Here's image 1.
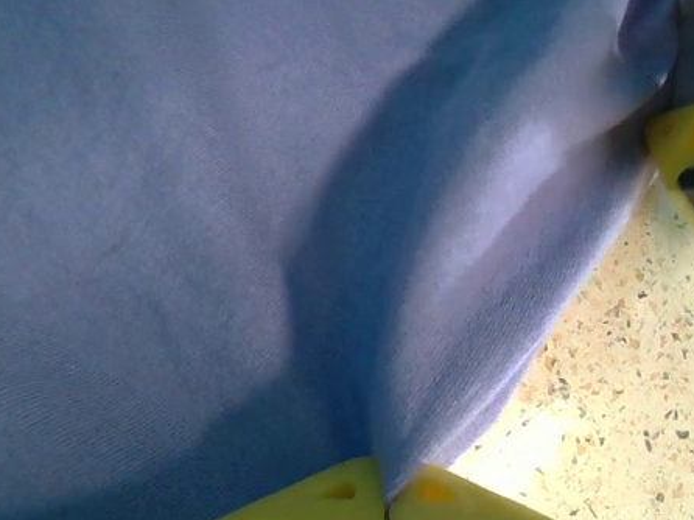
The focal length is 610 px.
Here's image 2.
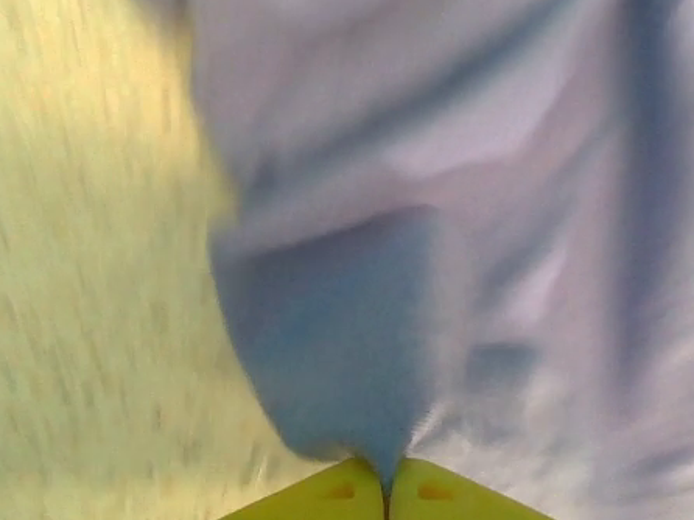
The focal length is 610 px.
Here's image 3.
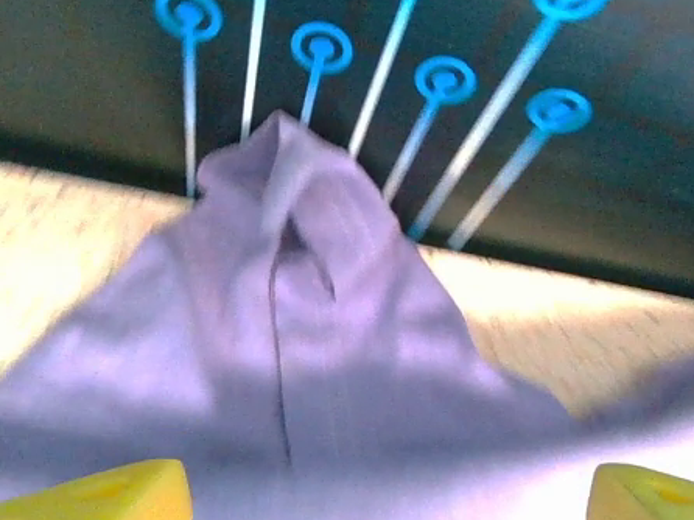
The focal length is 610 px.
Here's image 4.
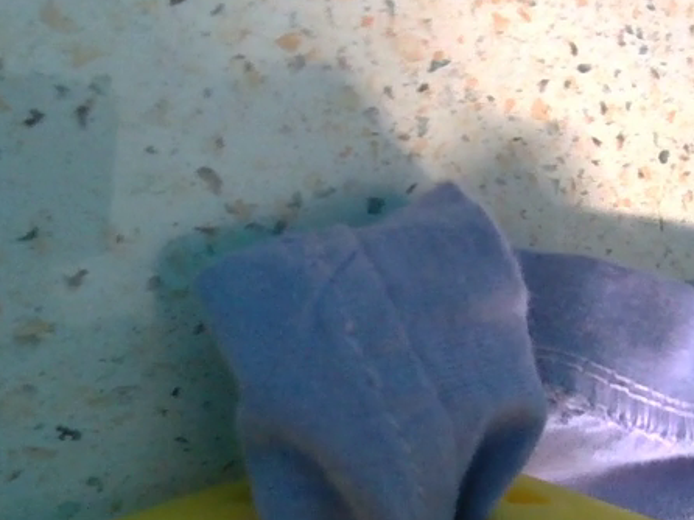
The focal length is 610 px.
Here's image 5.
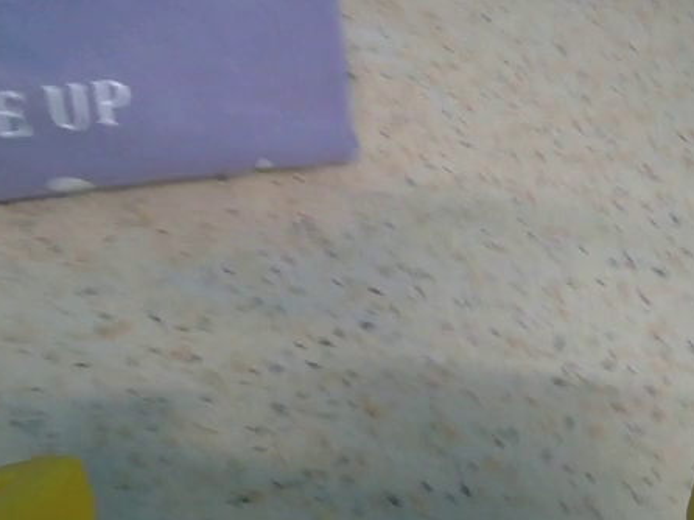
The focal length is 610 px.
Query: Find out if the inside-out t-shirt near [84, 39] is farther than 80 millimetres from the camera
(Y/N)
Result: Y
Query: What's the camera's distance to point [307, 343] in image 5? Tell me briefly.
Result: Looks like 159 millimetres.
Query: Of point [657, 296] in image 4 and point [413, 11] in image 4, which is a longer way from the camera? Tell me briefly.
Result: Point [657, 296] in image 4 lies farther out.
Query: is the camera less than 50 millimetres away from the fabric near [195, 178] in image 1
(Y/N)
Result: N
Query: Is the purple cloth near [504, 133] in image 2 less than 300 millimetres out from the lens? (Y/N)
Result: Y
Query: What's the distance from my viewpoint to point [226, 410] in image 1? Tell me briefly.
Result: About 110 millimetres from the camera.
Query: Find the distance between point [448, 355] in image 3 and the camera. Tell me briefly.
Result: The depth is 233 millimetres.
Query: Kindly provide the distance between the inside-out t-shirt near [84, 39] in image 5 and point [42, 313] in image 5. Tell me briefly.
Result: Somewhere around 73 millimetres.
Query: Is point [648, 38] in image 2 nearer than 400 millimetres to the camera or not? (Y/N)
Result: Y
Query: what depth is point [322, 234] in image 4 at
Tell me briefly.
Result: Around 82 millimetres.
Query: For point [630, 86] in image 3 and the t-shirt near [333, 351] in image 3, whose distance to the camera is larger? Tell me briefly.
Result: Farther: the t-shirt near [333, 351] in image 3
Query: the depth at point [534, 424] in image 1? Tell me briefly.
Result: That's 132 millimetres.
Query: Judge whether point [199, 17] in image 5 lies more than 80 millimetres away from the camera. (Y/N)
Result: Y
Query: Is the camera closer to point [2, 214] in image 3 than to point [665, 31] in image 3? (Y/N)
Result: N
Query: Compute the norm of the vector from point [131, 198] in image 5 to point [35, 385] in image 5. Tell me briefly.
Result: My estimate is 63 millimetres.
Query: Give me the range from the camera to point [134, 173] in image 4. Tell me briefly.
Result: 75 millimetres.
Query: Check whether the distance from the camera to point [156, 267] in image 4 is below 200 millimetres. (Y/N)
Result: Y
